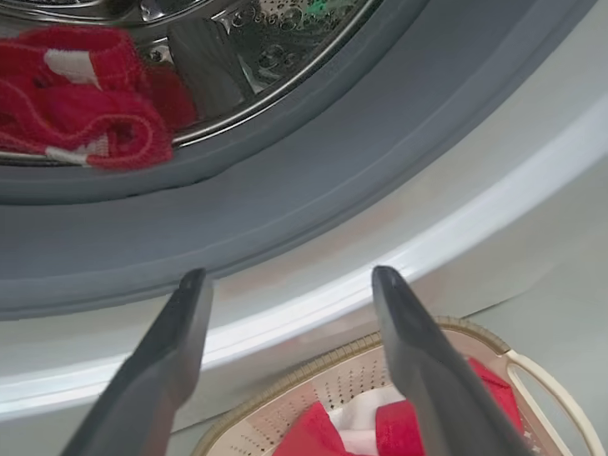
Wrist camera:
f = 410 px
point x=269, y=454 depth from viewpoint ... 32.0 cm.
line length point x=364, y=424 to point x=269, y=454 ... 8.1 cm.
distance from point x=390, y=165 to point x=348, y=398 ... 23.1 cm.
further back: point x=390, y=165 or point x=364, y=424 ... Point x=364, y=424.
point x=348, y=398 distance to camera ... 32.1 cm.
